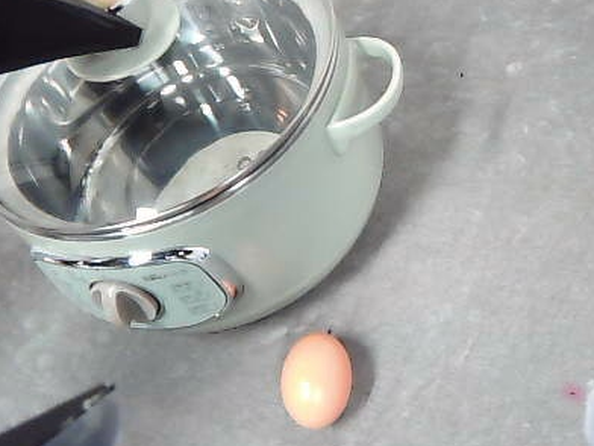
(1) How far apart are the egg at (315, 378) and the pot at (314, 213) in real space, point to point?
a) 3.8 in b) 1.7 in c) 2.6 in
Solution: a)
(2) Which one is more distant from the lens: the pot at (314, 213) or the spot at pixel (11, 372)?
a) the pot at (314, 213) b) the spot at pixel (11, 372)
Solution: b)
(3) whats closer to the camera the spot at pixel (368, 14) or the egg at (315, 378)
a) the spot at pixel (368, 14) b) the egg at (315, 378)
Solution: b)
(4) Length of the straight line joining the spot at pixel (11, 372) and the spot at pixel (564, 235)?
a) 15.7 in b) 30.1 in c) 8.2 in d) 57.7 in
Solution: a)
